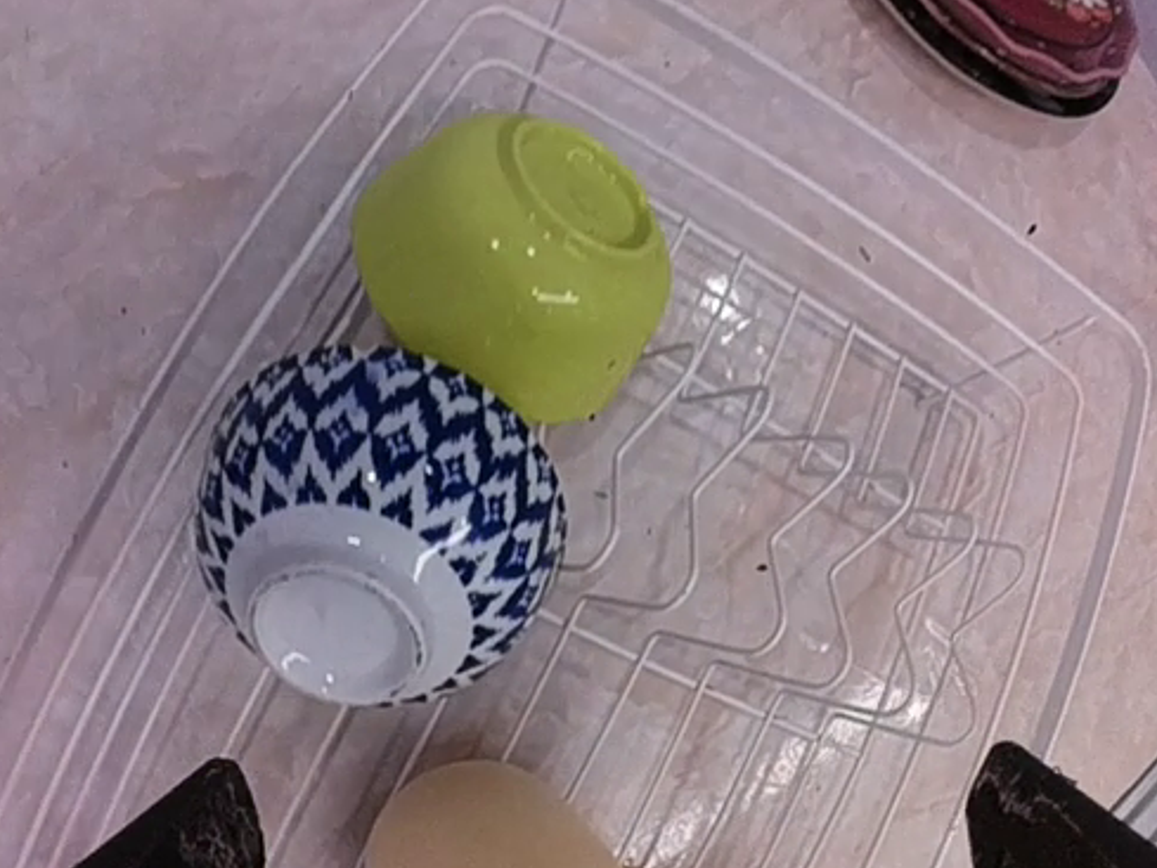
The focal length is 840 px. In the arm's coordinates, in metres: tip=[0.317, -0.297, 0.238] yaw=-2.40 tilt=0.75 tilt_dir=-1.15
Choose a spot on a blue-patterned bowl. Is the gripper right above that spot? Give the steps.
Blue-patterned bowl: at (379, 523)
Where the gripper would land: (468, 694)
Offset right in the image ≈ -0.026 m
Offset up in the image ≈ 0.046 m
Image right, in the arm's axes = (cos(yaw), sin(yaw)) = (cos(-2.40), sin(-2.40)) = (-0.737, -0.675)
Image up, in the arm's axes = (-sin(yaw), cos(yaw)) = (0.675, -0.737)
Move = offset right × image right + offset up × image up = -0.026 × (-0.737, -0.675) + 0.046 × (0.675, -0.737) = (0.050, -0.016) m
New position = tip + move = (0.317, -0.297) + (0.050, -0.016) = (0.367, -0.313) m
Distance to move = √(0.050² + (-0.016)²) = 0.052 m
Lined up (within 0.02 m)? 0.052 ≥ 0.02, so no
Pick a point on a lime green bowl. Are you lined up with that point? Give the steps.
Lime green bowl: at (512, 249)
Where the gripper would land: (468, 694)
Offset right in the image ≈ 0.007 m
Offset up in the image ≈ 0.123 m
Image right, in the arm's axes = (cos(yaw), sin(yaw)) = (cos(-2.40), sin(-2.40)) = (-0.737, -0.675)
Image up, in the arm's axes = (-sin(yaw), cos(yaw)) = (0.675, -0.737)
Move = offset right × image right + offset up × image up = 0.007 × (-0.737, -0.675) + 0.123 × (0.675, -0.737) = (0.078, -0.095) m
New position = tip + move = (0.317, -0.297) + (0.078, -0.095) = (0.395, -0.392) m
Distance to move = √(0.078² + (-0.095)²) = 0.123 m
Lined up (within 0.02 m)? 0.123 ≥ 0.02, so no
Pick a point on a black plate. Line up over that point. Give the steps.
Black plate: at (954, 50)
Where the gripper would land: (468, 694)
Offset right in the image ≈ 0.258 m
Offset up in the image ≈ 0.309 m
Image right, in the arm's axes = (cos(yaw), sin(yaw)) = (cos(-2.40), sin(-2.40)) = (-0.737, -0.675)
Image up, in the arm's axes = (-sin(yaw), cos(yaw)) = (0.675, -0.737)
Move = offset right × image right + offset up × image up = 0.258 × (-0.737, -0.675) + 0.309 × (0.675, -0.737) = (0.018, -0.402) m
New position = tip + move = (0.317, -0.297) + (0.018, -0.402) = (0.335, -0.699) m
Distance to move = √(0.018² + (-0.402)²) = 0.402 m
Lined up already (within 0.02 m)? 0.402 ≥ 0.02, so no
